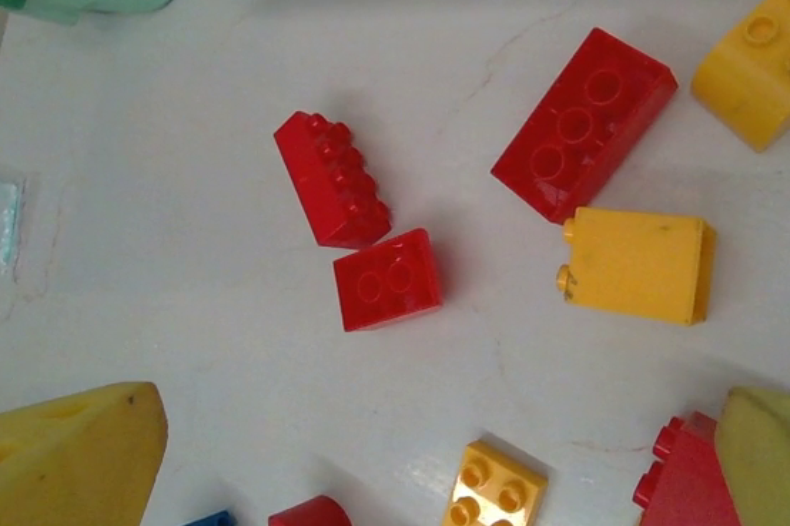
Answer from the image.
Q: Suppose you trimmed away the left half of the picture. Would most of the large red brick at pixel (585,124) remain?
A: yes
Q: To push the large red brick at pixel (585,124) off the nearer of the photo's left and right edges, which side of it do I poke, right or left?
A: left
